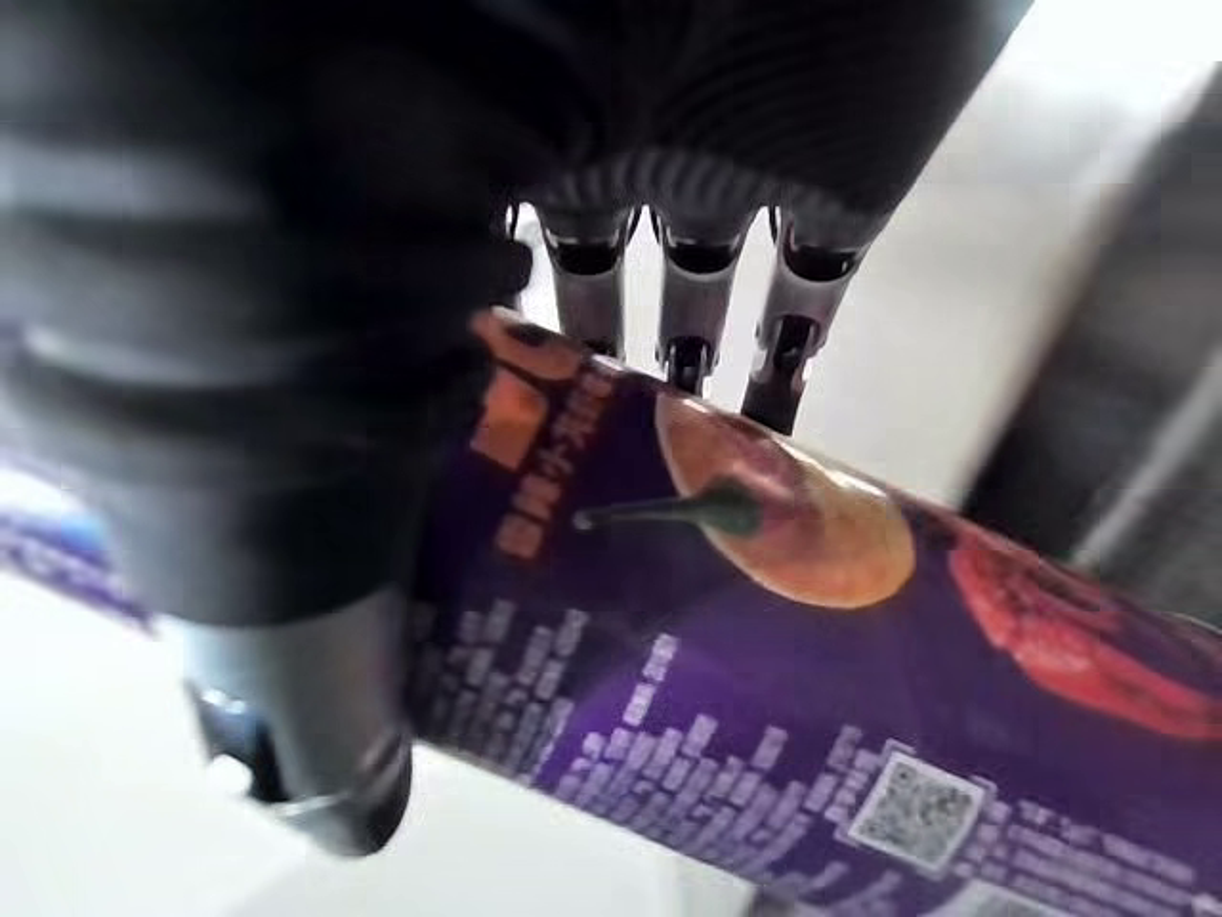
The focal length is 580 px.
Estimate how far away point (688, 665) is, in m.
0.081
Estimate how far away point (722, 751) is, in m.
0.082
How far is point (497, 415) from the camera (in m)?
0.088
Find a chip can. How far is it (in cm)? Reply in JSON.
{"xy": [802, 650], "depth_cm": 8.4}
